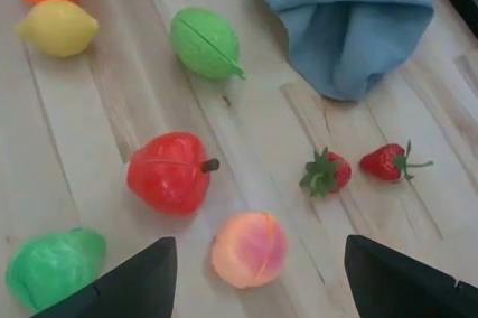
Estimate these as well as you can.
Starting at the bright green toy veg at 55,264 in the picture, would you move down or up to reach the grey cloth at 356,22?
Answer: up
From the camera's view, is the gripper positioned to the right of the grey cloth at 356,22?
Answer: no
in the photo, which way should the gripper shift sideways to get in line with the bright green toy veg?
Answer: left
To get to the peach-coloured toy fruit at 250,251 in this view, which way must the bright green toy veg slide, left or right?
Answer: right
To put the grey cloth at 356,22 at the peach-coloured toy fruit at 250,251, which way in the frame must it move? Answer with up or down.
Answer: down
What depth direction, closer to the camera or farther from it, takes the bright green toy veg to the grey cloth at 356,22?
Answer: farther
